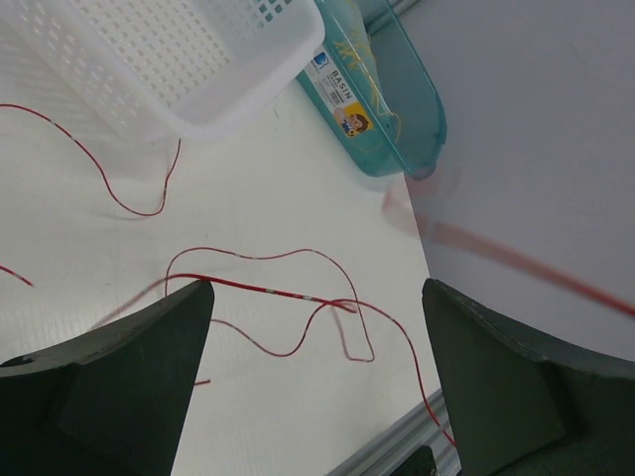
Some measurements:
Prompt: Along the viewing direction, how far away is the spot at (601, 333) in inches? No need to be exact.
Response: approx. 22 inches

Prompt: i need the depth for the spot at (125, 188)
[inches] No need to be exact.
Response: approx. 13 inches

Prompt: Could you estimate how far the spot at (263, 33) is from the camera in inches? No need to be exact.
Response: approx. 17 inches

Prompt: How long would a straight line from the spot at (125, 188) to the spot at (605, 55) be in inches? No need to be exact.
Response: approx. 26 inches

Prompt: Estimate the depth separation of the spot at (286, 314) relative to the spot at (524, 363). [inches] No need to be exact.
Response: approx. 13 inches

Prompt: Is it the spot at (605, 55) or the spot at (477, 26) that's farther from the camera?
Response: the spot at (477, 26)

